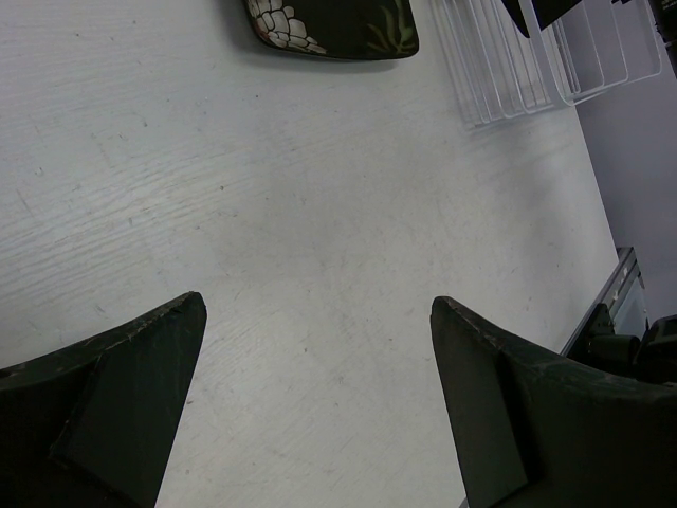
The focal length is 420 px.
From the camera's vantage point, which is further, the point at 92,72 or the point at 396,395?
the point at 396,395

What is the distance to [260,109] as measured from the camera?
32.0cm

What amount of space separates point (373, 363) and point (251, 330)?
4.94 inches

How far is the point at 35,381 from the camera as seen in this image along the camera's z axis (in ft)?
0.24

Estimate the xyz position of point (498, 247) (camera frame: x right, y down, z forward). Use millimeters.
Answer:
(208, -14, 513)

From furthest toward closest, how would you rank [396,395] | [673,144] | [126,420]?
1. [673,144]
2. [396,395]
3. [126,420]

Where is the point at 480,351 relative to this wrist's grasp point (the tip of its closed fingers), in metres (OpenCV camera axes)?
(0.042, 0.006, -0.050)

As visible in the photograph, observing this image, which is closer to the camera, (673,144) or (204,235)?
(204,235)

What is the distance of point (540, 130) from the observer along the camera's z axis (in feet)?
2.01

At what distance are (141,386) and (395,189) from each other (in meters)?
0.34

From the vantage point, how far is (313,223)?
34.3 centimetres

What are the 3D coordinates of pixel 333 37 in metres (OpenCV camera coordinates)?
(0.003, -0.191, 0.358)

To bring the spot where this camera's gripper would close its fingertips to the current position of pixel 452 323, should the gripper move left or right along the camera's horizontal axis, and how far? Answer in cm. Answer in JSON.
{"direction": "right", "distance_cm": 4.2}

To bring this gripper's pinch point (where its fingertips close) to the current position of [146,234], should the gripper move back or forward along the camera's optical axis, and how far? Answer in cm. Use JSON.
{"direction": "forward", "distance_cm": 11.2}

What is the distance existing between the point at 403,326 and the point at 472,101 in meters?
0.30

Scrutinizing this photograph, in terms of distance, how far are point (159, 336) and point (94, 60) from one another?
22.0 centimetres

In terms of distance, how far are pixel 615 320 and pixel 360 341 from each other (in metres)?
0.60

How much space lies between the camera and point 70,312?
9.15 inches

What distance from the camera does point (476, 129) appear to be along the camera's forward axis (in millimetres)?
507

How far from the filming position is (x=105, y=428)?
0.09 metres

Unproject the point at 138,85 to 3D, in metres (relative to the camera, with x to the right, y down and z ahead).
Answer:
(-0.124, -0.111, 0.266)

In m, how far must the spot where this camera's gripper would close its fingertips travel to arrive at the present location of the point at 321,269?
0.19

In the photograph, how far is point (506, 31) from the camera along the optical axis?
0.57m

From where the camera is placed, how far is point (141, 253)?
0.848 ft

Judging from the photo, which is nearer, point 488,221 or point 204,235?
point 204,235

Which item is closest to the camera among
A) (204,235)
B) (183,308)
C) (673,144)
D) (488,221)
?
(183,308)

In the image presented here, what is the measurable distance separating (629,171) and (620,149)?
4.4 cm
